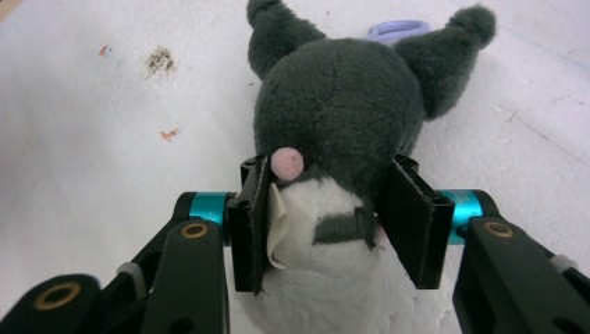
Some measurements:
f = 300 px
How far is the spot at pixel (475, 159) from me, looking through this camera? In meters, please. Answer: 0.120 meters
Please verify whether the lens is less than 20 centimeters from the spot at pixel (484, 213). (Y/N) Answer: Y
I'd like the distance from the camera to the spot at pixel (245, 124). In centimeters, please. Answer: 15.6 centimeters
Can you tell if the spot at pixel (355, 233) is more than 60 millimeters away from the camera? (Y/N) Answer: Y
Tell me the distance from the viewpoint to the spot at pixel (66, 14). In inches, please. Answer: 9.4 inches
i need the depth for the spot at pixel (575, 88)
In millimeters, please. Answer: 118 millimeters
